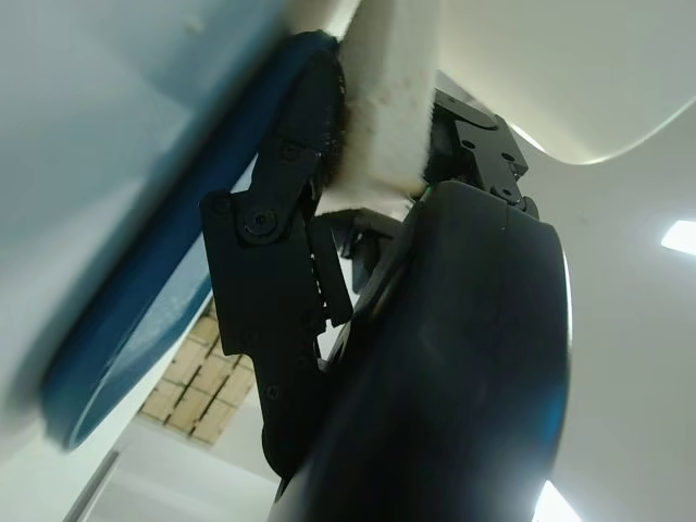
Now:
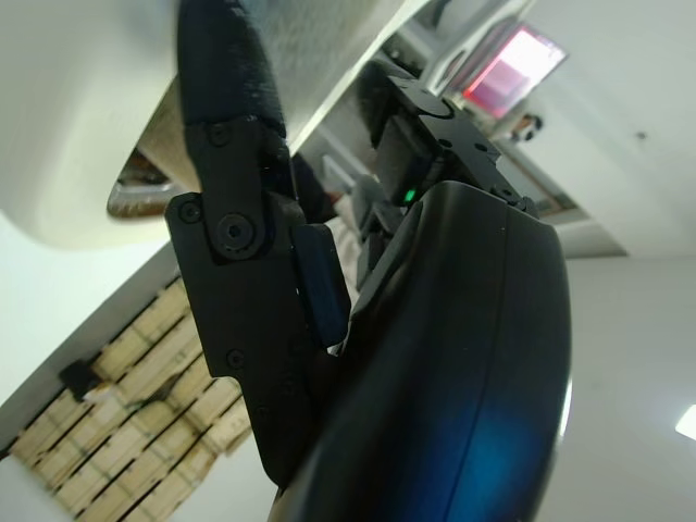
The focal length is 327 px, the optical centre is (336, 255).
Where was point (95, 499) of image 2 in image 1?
[178, 402]
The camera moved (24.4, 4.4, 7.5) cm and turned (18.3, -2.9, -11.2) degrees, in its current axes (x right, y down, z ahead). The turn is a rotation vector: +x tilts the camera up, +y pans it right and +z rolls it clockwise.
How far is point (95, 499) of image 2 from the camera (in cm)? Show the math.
Match in image 1: (178, 402)
Lens distortion: too large to triangulate
Depth by eye ~ 250.7 cm
